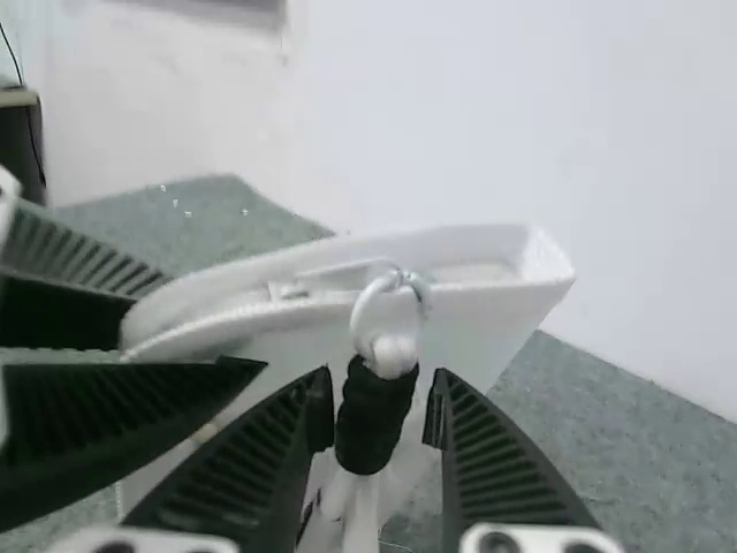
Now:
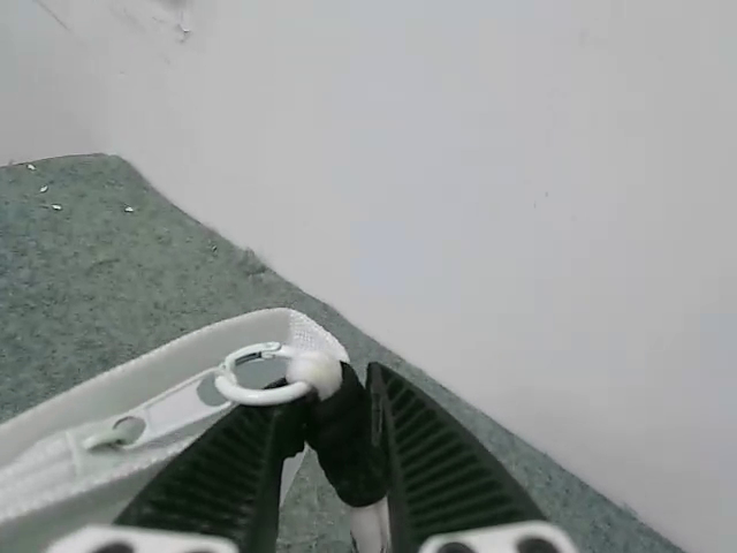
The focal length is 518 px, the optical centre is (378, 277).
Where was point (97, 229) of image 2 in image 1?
[222, 227]
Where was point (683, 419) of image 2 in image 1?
out of view
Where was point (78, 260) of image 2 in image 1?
[212, 250]
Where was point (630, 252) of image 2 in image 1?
out of view
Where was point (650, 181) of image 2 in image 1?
out of view
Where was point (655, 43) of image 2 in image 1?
out of view
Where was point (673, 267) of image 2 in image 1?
out of view
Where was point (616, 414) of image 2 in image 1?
out of view
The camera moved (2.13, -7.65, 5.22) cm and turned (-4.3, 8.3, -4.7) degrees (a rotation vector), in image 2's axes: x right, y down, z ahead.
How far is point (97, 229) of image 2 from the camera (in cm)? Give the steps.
Same point in image 1: (222, 227)
Lens distortion: small
With the camera's turn undone = (222, 227) rotated by (4.3, -8.3, 4.7) degrees = (140, 167)
Shift in y = 167 − 229 = -62 px
Pixels from centre = 167 − 277 = -110 px
Depth = (focal length × move down − pixels from centre × move ahead) ÷ shift = (518 × (-7.65) − (-110) × 5.22) ÷ (-62) = (-3962.7 − (-574.2)) ÷ (-62) = -3388.5 ÷ (-62) = 54.7 cm
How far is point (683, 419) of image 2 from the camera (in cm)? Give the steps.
Same point in image 1: out of view, so can't triangulate
Depth by eye ≈ 38.7 cm
